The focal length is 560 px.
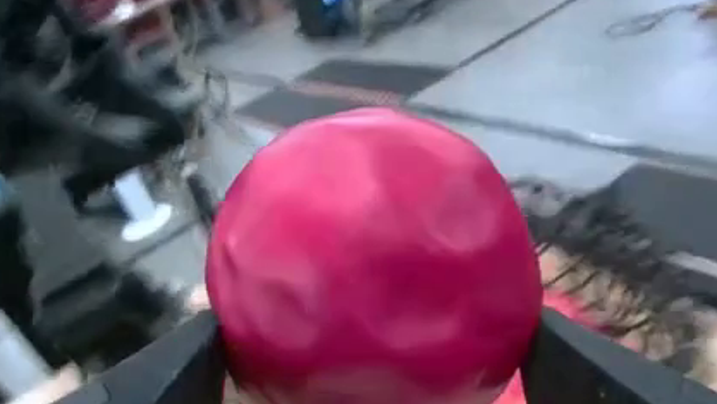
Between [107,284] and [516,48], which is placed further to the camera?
[516,48]

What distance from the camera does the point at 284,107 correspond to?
3901mm

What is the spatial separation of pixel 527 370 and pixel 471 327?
1.6 cm

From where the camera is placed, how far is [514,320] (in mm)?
94

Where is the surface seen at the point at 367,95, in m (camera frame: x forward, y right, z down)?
(3.651, 0.044, -0.679)

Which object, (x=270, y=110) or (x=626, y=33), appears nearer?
(x=626, y=33)

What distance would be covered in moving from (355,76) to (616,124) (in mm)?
2037

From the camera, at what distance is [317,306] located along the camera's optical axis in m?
0.086

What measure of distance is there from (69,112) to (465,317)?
306 mm

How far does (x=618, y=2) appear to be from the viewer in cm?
367.8

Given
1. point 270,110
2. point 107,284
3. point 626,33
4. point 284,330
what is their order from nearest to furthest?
point 284,330
point 107,284
point 626,33
point 270,110

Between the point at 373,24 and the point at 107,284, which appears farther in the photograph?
the point at 373,24

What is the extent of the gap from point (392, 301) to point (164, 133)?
1.138 ft

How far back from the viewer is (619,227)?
0.357 m

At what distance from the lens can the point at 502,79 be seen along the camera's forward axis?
10.582 ft

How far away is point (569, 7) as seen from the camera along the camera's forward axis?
3.904m

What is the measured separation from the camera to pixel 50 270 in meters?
0.433

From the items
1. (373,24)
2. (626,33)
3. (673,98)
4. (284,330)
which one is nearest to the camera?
(284,330)

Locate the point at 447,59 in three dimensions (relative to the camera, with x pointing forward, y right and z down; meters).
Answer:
(3.781, 0.573, -0.929)

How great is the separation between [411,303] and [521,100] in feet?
9.843

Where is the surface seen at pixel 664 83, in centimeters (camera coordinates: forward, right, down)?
(262.1, 135.0, -52.1)

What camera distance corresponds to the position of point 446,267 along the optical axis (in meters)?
0.088

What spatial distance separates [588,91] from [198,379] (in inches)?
116.52
